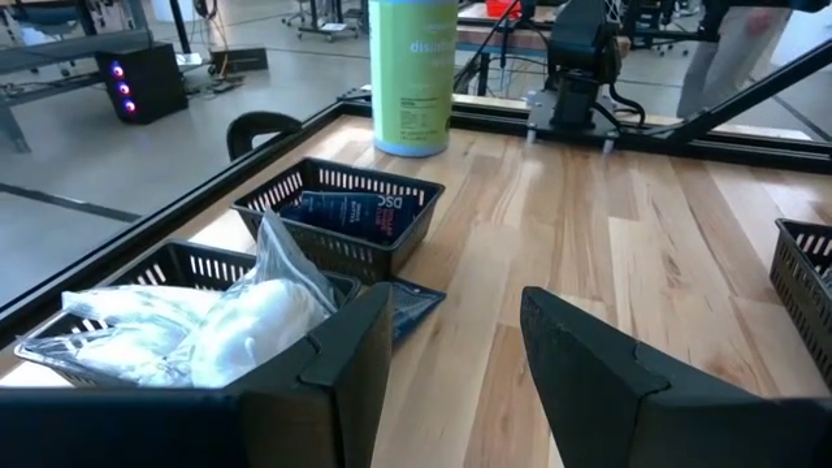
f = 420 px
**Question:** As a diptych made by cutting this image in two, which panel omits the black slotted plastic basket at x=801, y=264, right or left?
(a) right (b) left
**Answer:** (b)

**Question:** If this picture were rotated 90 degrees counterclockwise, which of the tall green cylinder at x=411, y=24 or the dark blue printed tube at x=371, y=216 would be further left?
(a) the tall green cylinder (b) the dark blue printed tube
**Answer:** (a)

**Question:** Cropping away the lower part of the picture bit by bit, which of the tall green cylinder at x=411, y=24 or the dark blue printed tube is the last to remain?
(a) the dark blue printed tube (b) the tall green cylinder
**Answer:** (b)

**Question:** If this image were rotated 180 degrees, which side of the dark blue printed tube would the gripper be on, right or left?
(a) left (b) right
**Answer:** (a)

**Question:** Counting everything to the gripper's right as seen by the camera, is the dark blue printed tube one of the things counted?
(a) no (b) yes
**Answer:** (a)

